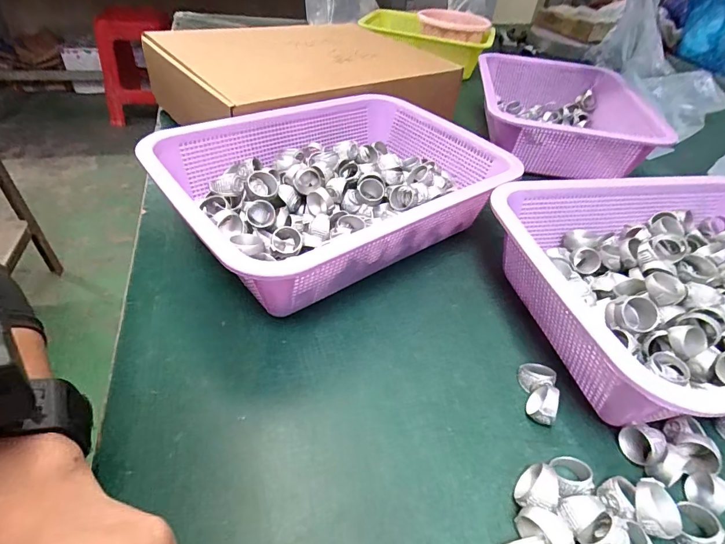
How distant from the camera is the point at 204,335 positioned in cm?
30.8

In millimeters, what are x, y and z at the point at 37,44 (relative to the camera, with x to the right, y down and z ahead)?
(-1553, -1085, 1961)

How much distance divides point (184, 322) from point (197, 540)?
0.15 meters

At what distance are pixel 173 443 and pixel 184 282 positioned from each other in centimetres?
14.2

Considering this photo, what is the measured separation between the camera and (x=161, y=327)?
311mm

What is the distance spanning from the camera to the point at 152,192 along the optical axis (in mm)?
407

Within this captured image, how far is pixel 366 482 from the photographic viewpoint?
0.24 metres

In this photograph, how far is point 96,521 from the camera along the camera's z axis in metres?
0.16

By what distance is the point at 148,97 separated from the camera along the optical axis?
1.72 meters

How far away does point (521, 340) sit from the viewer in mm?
336

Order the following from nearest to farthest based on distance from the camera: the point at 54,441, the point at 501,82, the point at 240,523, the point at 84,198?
1. the point at 54,441
2. the point at 240,523
3. the point at 501,82
4. the point at 84,198

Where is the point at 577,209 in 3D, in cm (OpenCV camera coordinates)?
(20.5, -5.9, 39.1)

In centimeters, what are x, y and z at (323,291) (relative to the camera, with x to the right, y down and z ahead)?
(-3.1, 1.6, 33.0)

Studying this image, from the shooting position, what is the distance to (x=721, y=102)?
739 mm

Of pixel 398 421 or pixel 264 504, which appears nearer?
pixel 264 504

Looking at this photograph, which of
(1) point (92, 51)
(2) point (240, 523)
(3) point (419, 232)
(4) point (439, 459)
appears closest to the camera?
(2) point (240, 523)

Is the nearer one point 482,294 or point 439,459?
point 439,459

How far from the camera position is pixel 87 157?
5.271ft

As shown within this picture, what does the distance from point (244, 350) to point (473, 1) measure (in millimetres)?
1085

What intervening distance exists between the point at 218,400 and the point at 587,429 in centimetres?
25.1

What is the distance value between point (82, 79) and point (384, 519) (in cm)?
240.6

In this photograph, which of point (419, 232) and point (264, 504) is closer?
point (264, 504)

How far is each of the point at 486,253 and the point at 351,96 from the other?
0.797 ft
